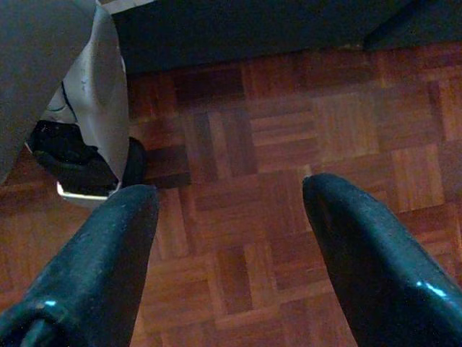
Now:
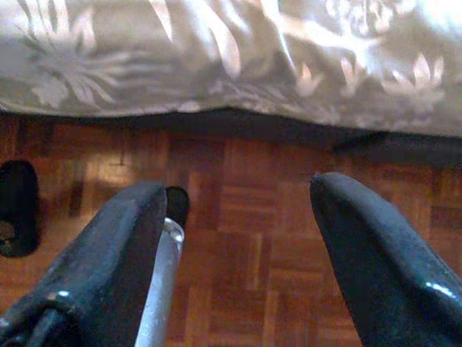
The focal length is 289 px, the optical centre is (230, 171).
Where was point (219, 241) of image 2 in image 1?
[263, 185]
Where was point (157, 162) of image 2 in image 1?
[167, 111]
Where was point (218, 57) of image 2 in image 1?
out of view
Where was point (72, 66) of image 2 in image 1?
out of view
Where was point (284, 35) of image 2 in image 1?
out of view
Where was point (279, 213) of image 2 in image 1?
[322, 136]
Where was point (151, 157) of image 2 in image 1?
[158, 108]
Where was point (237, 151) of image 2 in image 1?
[256, 75]
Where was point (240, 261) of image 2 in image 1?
[292, 201]
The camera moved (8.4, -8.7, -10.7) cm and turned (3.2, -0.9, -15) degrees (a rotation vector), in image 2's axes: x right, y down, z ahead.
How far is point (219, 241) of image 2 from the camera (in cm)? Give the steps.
In image 1: (263, 185)
Lens distortion: small
With the camera's turn undone = (263, 185) rotated by (-3.2, 0.9, 15) degrees = (261, 210)
Parallax in x = 261 - 219 = 42 px
Pixels from centre = 261 - 230 = 31 px
Depth = (focal length · move right - pixels from centre · move ahead) / parallax = (289 · 8.4 - 31 · (-10.7)) / 42 = (2427.6 - (-331.7)) / 42 = 2759.3 / 42 = 65.7 cm
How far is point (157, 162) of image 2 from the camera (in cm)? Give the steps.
In image 1: (167, 111)
Lens distortion: small
With the camera's turn undone = (167, 111) rotated by (-3.2, 0.9, 15) degrees = (188, 114)
Parallax in y = 114 - 162 = -48 px
Pixels from centre = 114 - 171 = -57 px
Depth = (focal length · move down - pixels from centre · move ahead) / parallax = (289 · (-8.7) - (-57) · (-10.7)) / (-48) = (-2514.3 - 609.9) / (-48) = -3124.2 / (-48) = 65.1 cm
